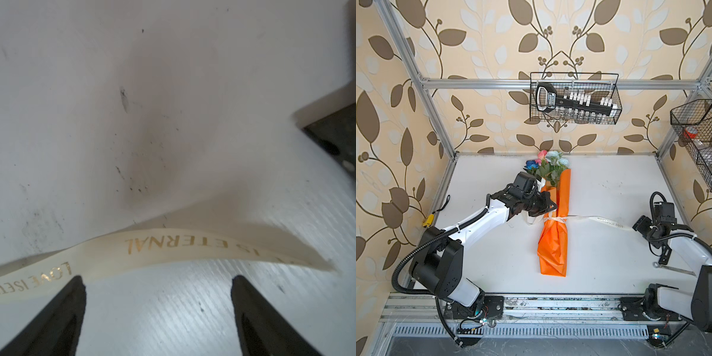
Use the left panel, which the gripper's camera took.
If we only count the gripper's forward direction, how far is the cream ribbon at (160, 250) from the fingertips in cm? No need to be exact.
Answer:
3
